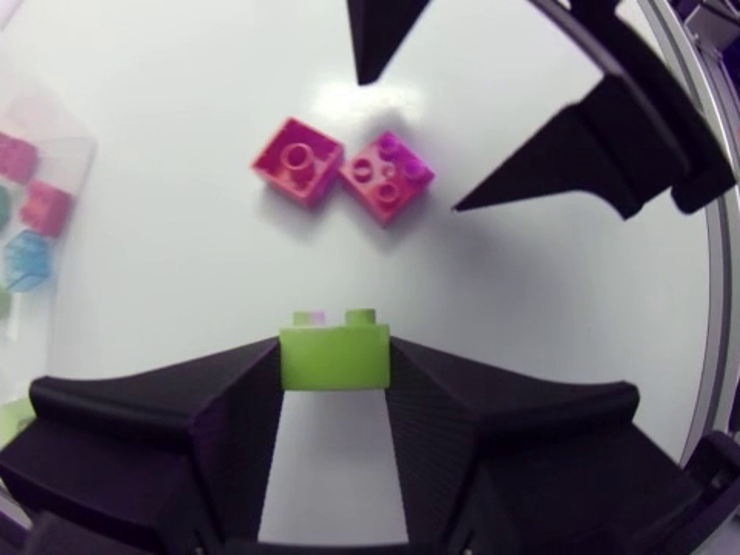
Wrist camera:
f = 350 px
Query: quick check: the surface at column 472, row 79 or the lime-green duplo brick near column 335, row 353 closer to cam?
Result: the lime-green duplo brick near column 335, row 353
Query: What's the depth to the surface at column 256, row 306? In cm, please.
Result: 16.3 centimeters
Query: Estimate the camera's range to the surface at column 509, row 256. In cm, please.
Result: 16.8 centimeters
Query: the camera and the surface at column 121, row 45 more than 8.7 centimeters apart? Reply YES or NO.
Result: YES
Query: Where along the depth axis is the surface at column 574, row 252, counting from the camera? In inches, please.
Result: 6.7 inches
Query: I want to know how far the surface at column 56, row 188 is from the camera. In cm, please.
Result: 14.5 centimeters
